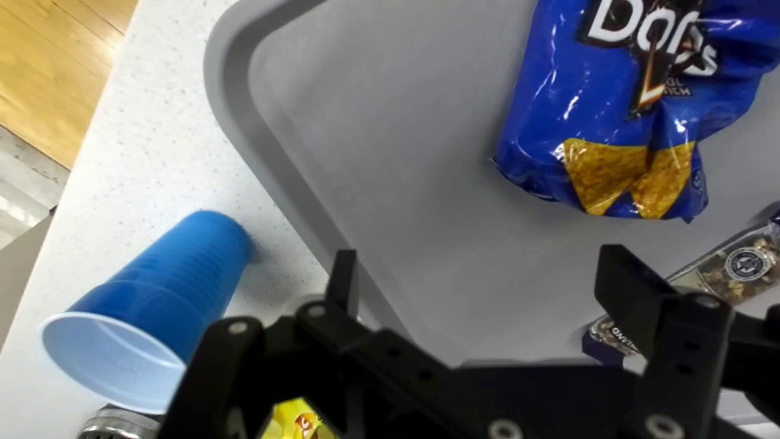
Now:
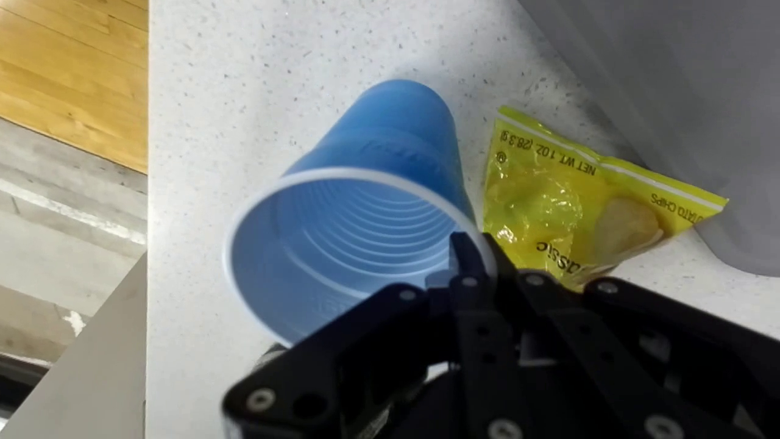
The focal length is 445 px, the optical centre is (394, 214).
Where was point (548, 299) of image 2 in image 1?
on the gripper
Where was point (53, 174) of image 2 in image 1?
out of view
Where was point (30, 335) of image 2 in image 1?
out of view
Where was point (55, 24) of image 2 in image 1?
out of view
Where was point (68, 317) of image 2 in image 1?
out of view
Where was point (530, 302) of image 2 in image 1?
on the gripper
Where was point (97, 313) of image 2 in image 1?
out of view
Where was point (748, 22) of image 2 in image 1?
[450, 301]
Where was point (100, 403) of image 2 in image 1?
out of view
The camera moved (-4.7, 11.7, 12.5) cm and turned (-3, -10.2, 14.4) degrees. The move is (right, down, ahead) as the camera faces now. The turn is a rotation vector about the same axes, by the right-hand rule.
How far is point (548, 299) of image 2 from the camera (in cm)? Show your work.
Same point in image 1: it moves with the camera, so can't triangulate
Estimated depth ≈ 11.6 cm
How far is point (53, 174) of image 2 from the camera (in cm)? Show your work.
Same point in image 1: out of view, so can't triangulate
Estimated depth ≈ 158.8 cm
